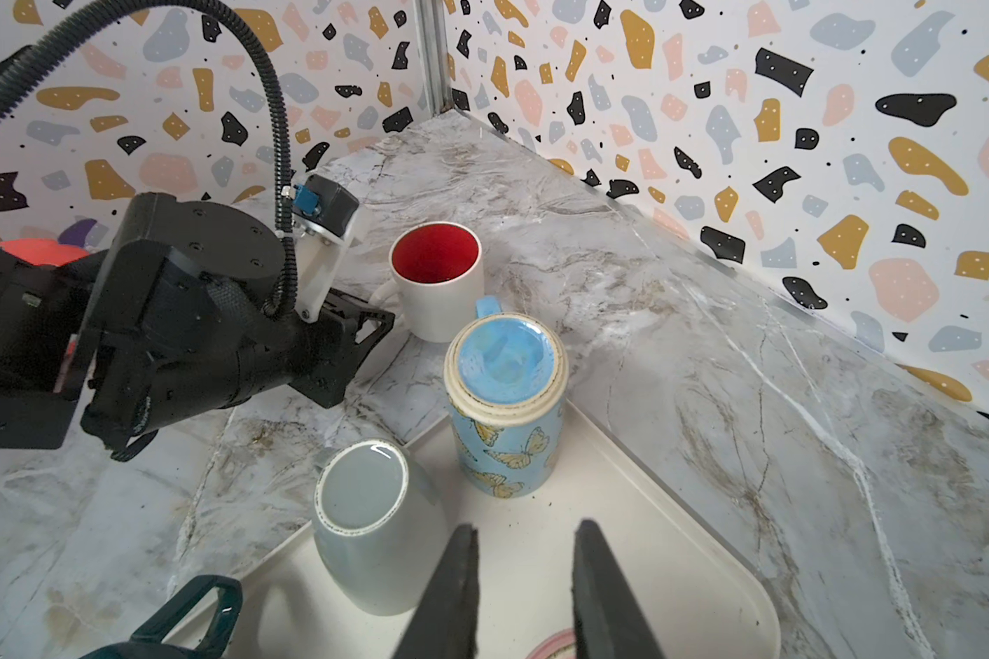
Measured only along the gripper's pointing direction, how far away from the fingertips is the cream tray @ [664, 553]?
Options: 0.261 m | 0.422 m | 0.161 m
0.161 m
Could you tell me the side and height adjustment to line the gripper up with the cream tray @ [664, 553]?
Options: right by 0.097 m and up by 0.230 m | right by 0.097 m and down by 0.230 m | left by 0.097 m and up by 0.230 m | left by 0.097 m and down by 0.230 m
right by 0.097 m and down by 0.230 m
